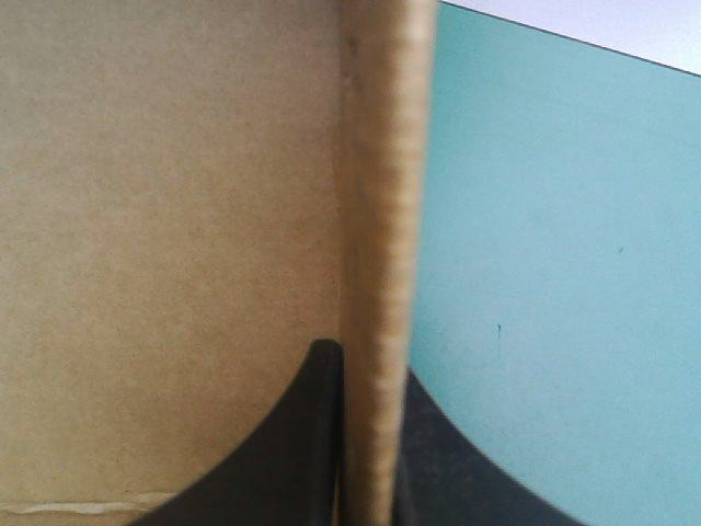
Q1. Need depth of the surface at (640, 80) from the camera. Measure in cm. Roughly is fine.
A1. 38 cm from the camera.

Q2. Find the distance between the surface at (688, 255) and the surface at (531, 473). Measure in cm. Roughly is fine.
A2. My estimate is 16 cm.

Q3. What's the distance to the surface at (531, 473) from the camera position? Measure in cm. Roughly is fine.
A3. Roughly 30 cm from the viewpoint.

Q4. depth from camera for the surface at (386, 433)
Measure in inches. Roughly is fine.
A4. The depth is 3 in.

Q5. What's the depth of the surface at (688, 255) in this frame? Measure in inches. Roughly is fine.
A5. The depth is 13 in.

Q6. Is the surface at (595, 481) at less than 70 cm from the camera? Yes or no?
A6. yes

